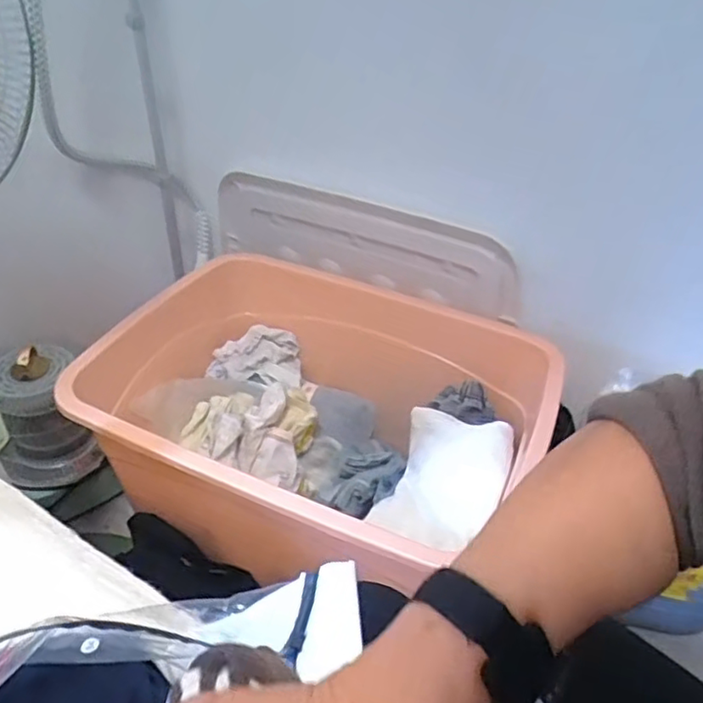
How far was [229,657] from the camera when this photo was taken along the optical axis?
0.339 meters

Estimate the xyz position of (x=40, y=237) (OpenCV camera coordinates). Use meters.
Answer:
(-0.669, -0.246, 1.327)

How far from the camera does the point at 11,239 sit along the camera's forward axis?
129.5 centimetres

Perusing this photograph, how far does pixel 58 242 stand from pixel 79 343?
25.8 cm

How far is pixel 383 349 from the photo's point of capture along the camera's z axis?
129.3 centimetres

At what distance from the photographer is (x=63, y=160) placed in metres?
1.231

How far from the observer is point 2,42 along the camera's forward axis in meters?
0.658

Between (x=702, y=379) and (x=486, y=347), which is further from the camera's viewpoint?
(x=486, y=347)

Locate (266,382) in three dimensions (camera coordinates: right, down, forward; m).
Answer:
(-0.179, 0.065, 1.292)

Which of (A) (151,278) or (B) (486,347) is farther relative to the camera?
(A) (151,278)

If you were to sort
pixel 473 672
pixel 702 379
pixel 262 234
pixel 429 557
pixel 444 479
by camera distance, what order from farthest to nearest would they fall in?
pixel 262 234, pixel 444 479, pixel 429 557, pixel 702 379, pixel 473 672

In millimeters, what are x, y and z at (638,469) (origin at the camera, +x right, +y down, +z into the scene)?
(138, 56, 296)

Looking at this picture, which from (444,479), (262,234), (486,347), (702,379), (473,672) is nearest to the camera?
(473,672)

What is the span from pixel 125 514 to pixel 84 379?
0.949ft

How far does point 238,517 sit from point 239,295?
50.4 centimetres

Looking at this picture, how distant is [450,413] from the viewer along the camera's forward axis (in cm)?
113.1

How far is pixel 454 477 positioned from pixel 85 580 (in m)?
0.572

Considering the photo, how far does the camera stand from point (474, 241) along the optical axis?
1.171 meters

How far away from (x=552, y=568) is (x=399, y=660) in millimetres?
81

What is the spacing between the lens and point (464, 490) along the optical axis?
3.202ft

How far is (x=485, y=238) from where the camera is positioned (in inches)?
45.28

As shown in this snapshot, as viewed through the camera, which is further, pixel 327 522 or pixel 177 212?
pixel 177 212

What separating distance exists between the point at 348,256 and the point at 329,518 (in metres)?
0.723
